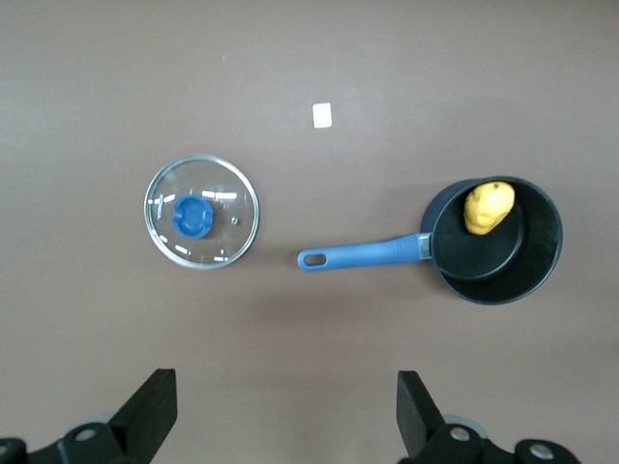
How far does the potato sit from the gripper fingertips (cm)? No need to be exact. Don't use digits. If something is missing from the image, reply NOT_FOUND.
Thirty-nine centimetres.
